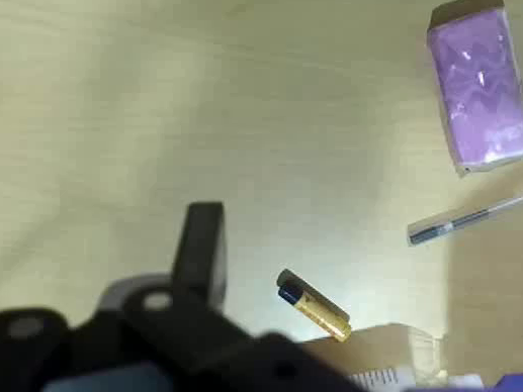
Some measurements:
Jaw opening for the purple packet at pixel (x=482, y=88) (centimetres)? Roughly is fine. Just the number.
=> 6
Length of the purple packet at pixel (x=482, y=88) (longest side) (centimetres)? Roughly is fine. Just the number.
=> 11
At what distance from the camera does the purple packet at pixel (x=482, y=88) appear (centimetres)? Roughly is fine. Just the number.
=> 55
